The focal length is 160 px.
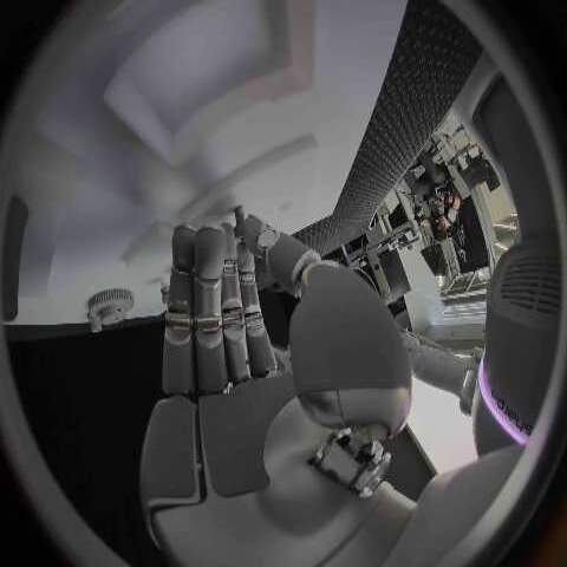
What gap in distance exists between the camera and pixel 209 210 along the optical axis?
0.388 feet

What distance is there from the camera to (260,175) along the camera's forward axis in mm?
113

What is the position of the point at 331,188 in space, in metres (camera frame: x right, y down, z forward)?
(0.066, -0.095, 0.180)

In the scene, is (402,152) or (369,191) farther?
(369,191)

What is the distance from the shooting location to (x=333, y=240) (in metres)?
0.483

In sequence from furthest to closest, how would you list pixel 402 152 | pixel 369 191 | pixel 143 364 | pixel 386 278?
1. pixel 386 278
2. pixel 143 364
3. pixel 369 191
4. pixel 402 152

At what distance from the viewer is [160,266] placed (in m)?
0.145

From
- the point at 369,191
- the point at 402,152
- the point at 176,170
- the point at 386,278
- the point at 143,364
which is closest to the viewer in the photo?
the point at 176,170

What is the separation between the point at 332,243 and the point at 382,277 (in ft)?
2.677

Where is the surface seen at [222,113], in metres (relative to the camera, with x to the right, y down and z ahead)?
(-0.028, -0.068, 0.059)

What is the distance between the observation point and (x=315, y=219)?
0.826ft

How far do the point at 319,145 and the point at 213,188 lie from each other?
0.087 meters

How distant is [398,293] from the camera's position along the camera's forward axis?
44.05 inches

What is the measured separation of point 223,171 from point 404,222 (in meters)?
1.583

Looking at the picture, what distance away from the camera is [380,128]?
115 mm

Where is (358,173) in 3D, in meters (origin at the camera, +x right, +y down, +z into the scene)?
(0.111, -0.123, 0.185)

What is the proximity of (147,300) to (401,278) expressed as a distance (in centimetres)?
156.0

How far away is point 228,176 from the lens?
98 mm

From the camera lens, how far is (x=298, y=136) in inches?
3.68

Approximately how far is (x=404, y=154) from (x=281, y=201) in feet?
0.658

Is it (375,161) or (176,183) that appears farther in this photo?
(375,161)

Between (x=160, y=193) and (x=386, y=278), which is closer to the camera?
(x=160, y=193)
